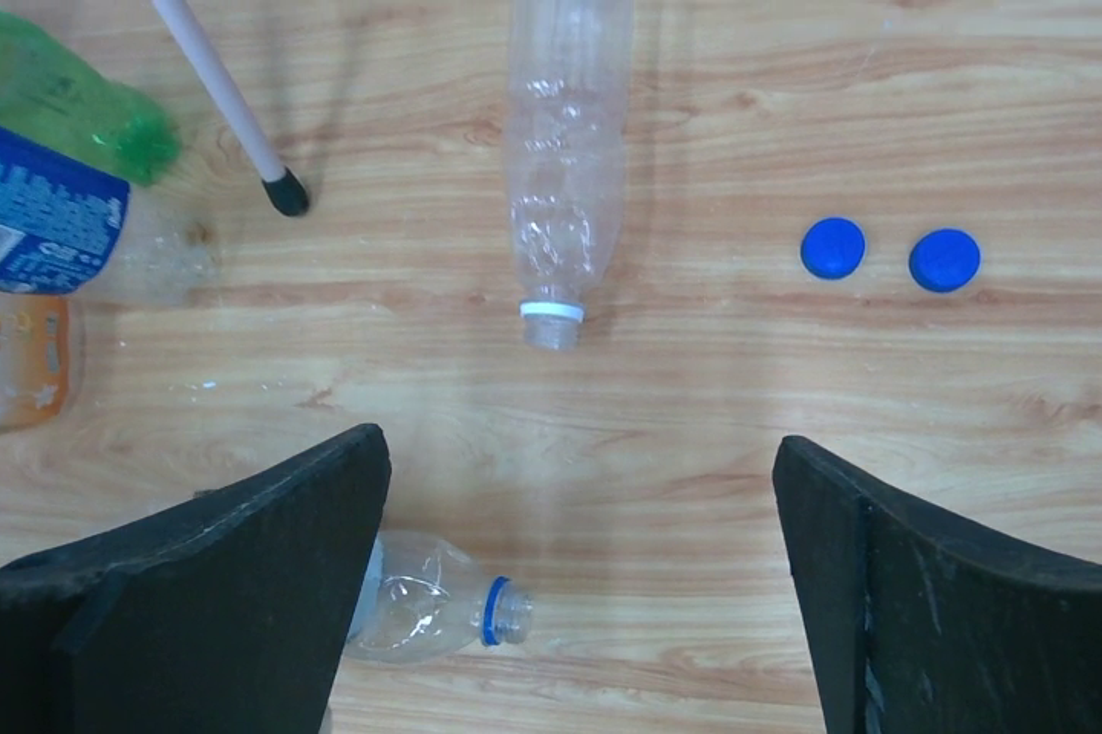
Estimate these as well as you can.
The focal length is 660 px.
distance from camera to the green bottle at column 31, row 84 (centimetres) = 33.1
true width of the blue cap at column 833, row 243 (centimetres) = 3.0
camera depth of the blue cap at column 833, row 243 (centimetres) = 32.4
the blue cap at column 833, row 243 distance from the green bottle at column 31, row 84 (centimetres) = 41.3
